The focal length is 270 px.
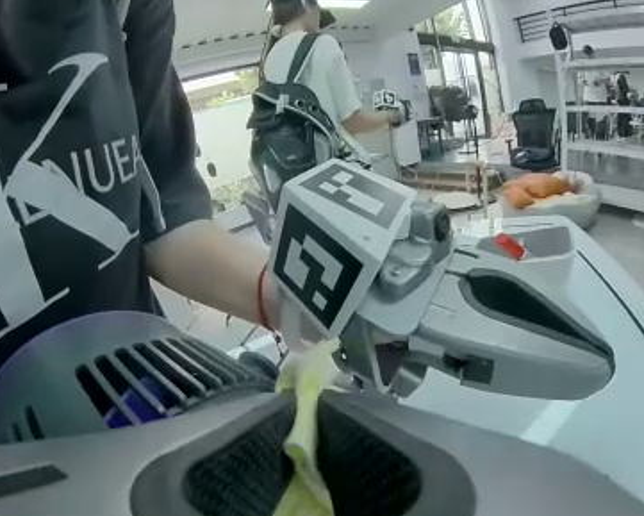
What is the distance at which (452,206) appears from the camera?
1833mm

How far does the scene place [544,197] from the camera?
200.2cm

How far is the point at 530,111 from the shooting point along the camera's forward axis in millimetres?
2525

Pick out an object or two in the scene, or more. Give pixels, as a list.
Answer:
- cloth (305,465)

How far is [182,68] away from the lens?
3297 mm
